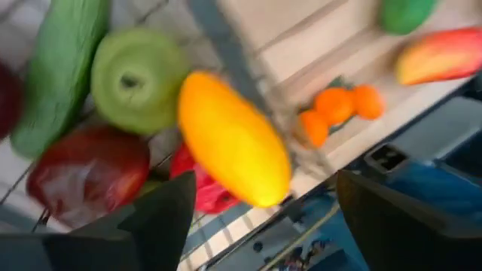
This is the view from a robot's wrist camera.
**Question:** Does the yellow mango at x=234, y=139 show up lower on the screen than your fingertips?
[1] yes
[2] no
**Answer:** 2

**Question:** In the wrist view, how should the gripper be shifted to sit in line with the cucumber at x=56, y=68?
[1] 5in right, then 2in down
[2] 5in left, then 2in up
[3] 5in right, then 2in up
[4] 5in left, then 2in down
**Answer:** 2

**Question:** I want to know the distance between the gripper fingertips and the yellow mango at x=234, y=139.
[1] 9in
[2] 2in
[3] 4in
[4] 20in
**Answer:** 2

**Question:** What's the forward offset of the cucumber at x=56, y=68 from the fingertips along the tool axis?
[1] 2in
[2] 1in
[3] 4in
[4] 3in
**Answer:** 4

